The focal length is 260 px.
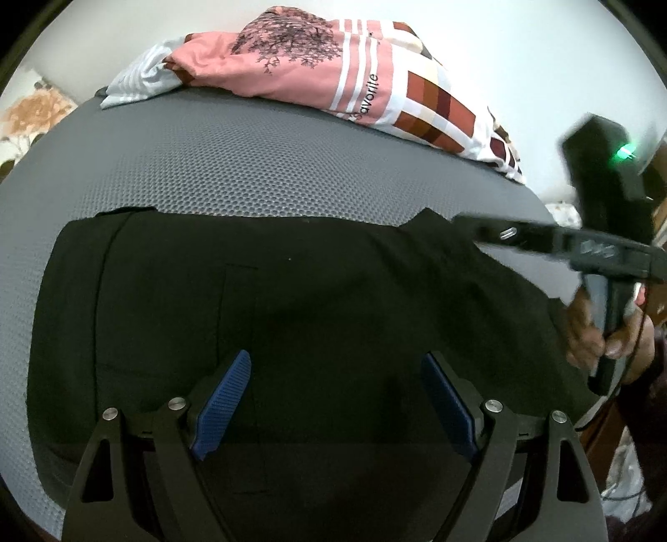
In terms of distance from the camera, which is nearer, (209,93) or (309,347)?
(309,347)

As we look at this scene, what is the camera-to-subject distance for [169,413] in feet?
0.207

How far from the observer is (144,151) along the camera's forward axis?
18.5 centimetres

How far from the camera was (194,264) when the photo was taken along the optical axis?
0.124m

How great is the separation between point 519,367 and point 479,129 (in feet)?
1.468

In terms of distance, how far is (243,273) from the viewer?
0.131 meters

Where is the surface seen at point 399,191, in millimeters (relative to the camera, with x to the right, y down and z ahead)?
(73, -100, 268)

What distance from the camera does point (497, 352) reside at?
0.152 meters

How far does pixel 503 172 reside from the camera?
491 millimetres

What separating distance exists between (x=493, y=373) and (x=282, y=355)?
141mm

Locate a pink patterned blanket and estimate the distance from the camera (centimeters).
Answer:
(313, 71), 25.9 centimeters

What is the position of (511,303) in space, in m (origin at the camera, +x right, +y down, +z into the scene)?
(0.147, 0.019, 0.176)

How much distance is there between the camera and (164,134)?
0.683ft

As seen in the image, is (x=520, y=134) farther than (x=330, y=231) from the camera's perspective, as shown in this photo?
Yes

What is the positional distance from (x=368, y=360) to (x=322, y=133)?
284 mm

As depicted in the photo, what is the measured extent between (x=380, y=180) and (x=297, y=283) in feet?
0.612

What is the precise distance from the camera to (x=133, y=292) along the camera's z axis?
10.6 cm

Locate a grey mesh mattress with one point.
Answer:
[250,166]

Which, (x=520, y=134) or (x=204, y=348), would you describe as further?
(x=520, y=134)
